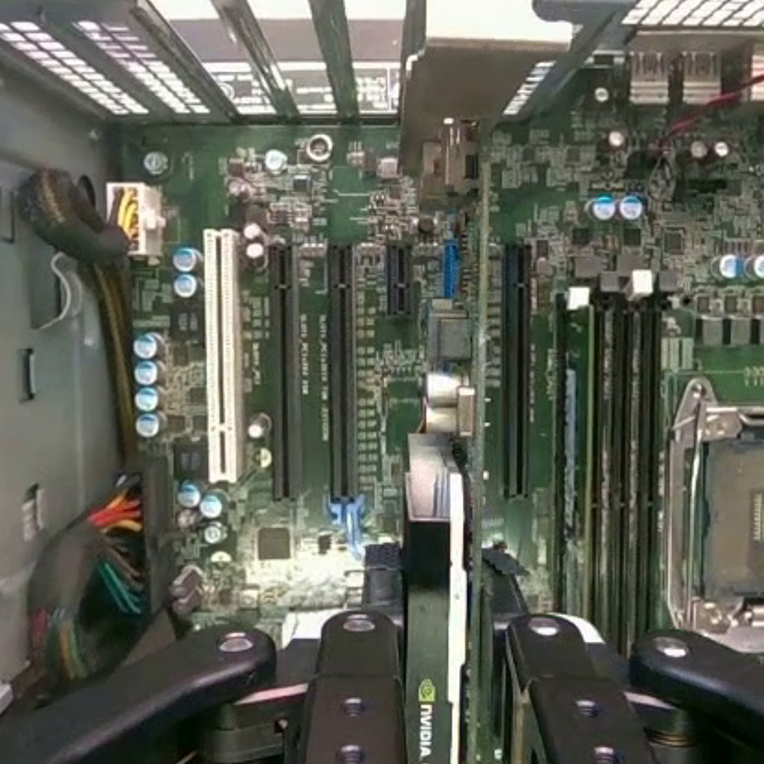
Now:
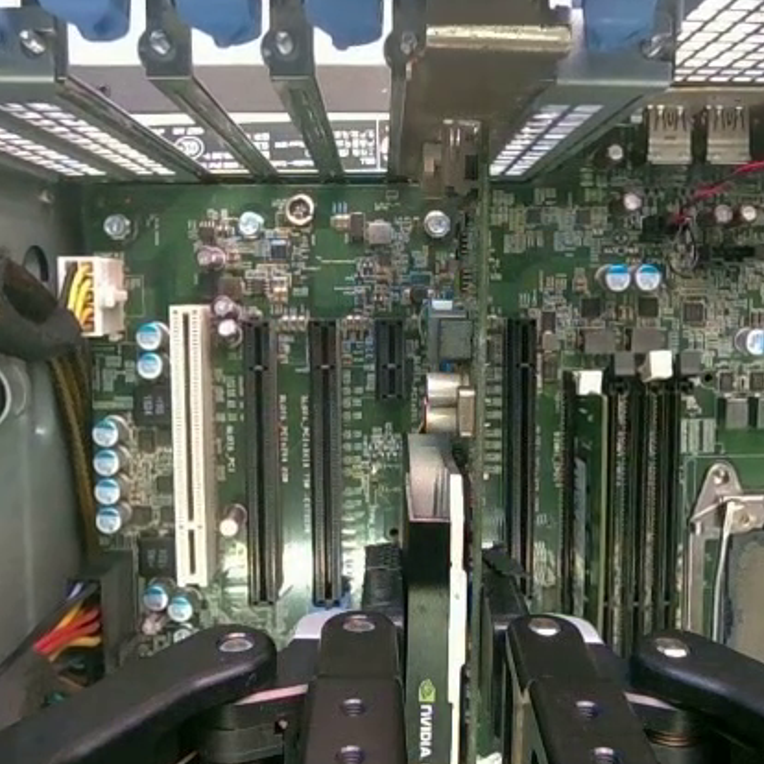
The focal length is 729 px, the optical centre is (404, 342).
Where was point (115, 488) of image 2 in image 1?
[153, 396]
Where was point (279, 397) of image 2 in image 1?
[300, 316]
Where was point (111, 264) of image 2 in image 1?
[152, 193]
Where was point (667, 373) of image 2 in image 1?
[648, 290]
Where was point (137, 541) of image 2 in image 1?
[172, 446]
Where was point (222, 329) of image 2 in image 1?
[250, 251]
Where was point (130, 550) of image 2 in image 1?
[165, 456]
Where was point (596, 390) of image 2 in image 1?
[584, 303]
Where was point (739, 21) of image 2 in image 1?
out of view
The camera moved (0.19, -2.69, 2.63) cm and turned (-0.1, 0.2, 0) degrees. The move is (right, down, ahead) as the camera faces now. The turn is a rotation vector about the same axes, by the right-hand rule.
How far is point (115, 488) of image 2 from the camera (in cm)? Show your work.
Match in image 1: (153, 396)
Lens distortion: small
Without the rotation = (153, 396) rotated by (0.1, -0.2, 0) degrees = (150, 395)
Parallax in y = 395 - 488 = -93 px
Pixels from centre = 395 - 342 = 53 px
Depth = (focal length * move down - pixels from centre * move ahead) / parallax = (729 * (-2.69) - 53 * 2.63) / (-93) = (-1961.01 - 139.39) / (-93) = -2100.4 / (-93) = 22.6 cm
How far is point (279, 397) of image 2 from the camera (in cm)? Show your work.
Match in image 1: (300, 316)
Lens distortion: small
Without the rotation = (300, 316) rotated by (0.1, -0.2, 0) degrees = (297, 315)
Parallax in y = 315 - 397 = -82 px
Pixels from centre = 315 - 342 = -27 px
Depth = (focal length * move down - pixels from centre * move ahead) / parallax = (729 * (-2.69) - (-27) * 2.63) / (-82) = (-1961.01 - (-71.01)) / (-82) = -1890 / (-82) = 23.0 cm
